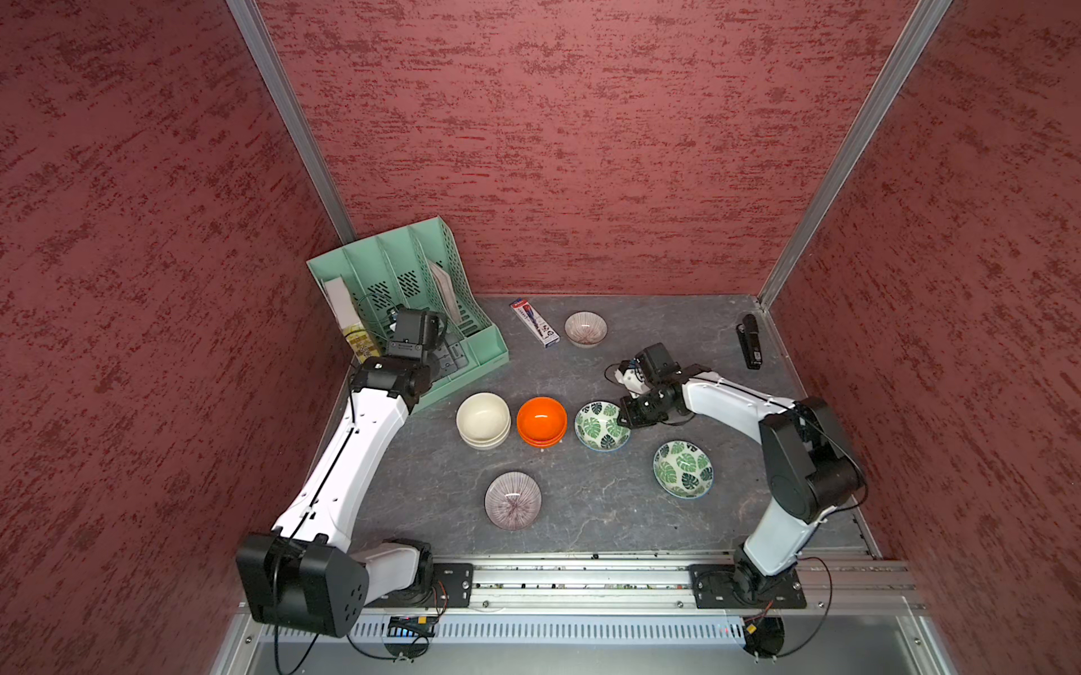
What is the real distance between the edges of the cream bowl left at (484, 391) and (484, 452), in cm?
13.1
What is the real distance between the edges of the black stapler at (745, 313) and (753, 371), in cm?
16.3
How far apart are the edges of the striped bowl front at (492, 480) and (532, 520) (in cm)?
11.3
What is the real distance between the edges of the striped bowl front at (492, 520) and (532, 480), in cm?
10.9
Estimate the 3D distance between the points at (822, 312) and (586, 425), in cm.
65.8
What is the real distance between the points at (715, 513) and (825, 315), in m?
0.56
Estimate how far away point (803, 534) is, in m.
0.55
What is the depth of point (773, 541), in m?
0.59
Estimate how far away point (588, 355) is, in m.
1.10
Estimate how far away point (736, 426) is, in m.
0.59
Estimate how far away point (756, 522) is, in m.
0.83
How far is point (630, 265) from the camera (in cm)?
118.0
